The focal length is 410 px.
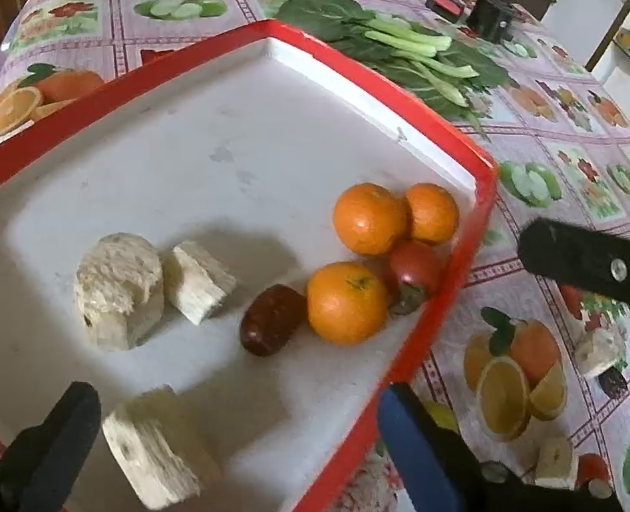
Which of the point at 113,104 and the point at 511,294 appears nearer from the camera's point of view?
the point at 113,104

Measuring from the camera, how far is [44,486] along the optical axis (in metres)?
0.064

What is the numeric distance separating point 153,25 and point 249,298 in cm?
26.1

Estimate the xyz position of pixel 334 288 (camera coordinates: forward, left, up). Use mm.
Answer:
(163, -8, -13)

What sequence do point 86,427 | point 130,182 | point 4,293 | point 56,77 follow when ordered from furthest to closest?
point 56,77 > point 130,182 > point 4,293 > point 86,427

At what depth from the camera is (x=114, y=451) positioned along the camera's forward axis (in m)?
0.107

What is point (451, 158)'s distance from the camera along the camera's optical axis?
0.888ft

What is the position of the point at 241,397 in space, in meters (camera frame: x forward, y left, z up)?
(0.153, 0.028, -0.056)

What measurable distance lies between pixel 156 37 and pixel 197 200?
18.0 centimetres

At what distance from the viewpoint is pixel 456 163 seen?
27.0 cm

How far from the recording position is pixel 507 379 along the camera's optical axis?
207 millimetres

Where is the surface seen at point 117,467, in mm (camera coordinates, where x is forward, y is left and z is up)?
(122, 69, -78)

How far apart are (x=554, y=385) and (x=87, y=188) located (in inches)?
11.47

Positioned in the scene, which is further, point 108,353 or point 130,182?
point 130,182

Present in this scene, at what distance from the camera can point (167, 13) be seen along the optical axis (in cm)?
30.2

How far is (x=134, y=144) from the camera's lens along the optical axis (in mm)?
204

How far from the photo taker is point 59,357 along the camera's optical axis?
0.134m

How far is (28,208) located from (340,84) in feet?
0.732

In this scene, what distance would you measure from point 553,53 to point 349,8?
0.434 m

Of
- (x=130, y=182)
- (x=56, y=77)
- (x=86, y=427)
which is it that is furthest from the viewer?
(x=56, y=77)

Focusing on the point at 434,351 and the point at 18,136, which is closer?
the point at 18,136

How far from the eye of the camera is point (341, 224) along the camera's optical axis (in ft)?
0.632

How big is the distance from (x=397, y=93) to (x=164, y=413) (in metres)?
0.243
